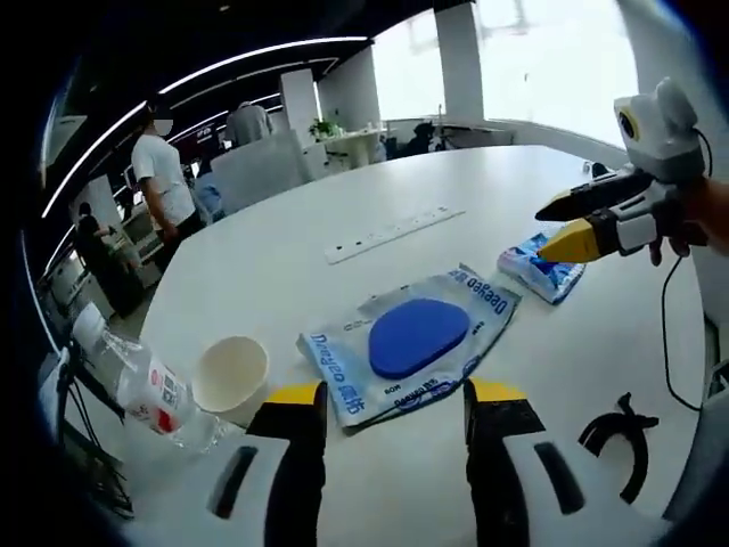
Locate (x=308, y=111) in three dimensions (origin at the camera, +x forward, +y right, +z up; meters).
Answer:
(4.183, -1.754, 3.779)

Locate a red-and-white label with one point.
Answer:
(168, 401)

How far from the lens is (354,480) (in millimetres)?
139

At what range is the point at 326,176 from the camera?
2752 millimetres

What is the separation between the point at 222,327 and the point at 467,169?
2.687 ft

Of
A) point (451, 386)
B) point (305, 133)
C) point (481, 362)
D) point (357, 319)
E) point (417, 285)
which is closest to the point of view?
point (451, 386)

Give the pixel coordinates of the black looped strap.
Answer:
[613,430]

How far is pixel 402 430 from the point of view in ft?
0.56

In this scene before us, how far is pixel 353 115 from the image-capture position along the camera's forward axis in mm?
4276

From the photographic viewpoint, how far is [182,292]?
37.7cm

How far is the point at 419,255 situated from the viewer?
1.174 feet

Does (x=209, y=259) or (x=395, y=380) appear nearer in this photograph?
(x=395, y=380)

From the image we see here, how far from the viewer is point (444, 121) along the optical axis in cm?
259.4

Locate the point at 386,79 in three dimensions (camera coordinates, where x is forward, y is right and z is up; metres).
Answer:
(3.024, -0.005, 3.411)

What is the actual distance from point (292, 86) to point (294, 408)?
5.97 meters

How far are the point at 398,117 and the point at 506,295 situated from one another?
4129mm

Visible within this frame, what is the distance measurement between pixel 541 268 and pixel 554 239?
141 millimetres

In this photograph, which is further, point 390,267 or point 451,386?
point 390,267

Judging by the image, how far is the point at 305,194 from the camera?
0.71m
